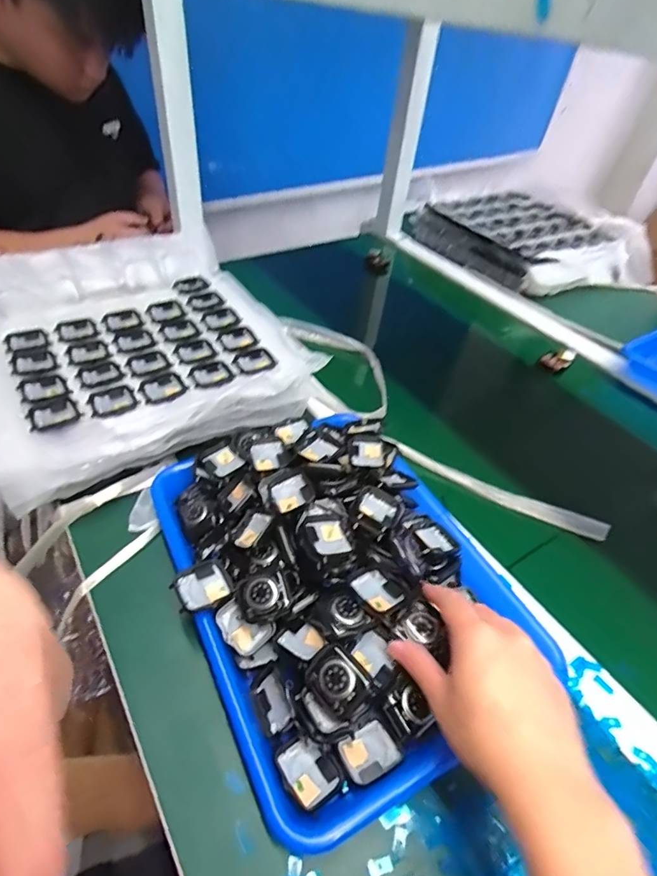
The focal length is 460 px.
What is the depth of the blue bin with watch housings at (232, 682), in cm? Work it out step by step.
Edges: (189, 457), (332, 848)
Real size ~ 36.6 cm
Apparent size = sqrt((332 - 189)**2 + (848 - 457)**2) = 416 px
Depth = focal length * real size / apparent size = 460 * 36.6 / 416 = 40.5 cm
